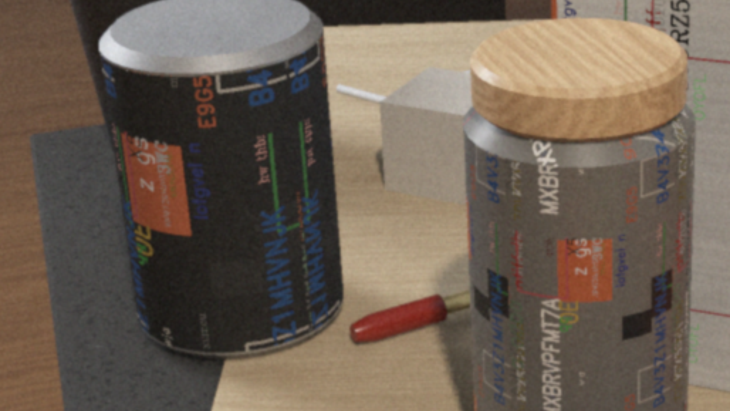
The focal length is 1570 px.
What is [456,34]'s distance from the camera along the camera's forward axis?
2.723 feet

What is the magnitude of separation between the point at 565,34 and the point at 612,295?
0.074 metres

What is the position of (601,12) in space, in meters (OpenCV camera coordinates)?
(0.071, -0.058, 0.467)

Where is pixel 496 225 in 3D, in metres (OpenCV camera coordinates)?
(0.035, 0.005, 0.422)

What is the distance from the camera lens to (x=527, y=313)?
0.426 metres

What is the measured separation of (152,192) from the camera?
520 millimetres

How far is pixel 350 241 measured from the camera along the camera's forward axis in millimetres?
620

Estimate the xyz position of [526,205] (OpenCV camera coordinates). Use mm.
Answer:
(42, 0, 412)

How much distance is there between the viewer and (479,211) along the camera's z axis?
1.404ft

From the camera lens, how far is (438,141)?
2.087 feet

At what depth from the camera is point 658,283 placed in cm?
42.3

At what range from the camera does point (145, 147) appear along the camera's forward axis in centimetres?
51.3

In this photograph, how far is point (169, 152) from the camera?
50.9 cm
